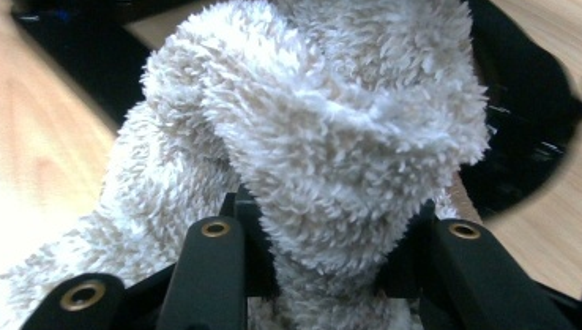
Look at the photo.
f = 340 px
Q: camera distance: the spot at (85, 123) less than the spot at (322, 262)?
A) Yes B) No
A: B
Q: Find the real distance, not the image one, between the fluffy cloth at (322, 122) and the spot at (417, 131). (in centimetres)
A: 1.9 centimeters.
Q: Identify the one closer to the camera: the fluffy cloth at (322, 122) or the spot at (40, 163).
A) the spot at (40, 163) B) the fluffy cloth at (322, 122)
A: B
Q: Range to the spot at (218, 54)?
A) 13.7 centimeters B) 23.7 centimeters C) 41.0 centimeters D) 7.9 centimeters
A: D
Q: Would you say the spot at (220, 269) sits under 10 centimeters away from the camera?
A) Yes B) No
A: A
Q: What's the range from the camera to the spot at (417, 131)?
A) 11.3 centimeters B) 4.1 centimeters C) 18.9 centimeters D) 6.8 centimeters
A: D
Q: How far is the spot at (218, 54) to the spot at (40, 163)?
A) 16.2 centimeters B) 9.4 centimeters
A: B
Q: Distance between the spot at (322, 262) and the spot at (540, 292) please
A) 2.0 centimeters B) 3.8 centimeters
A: B
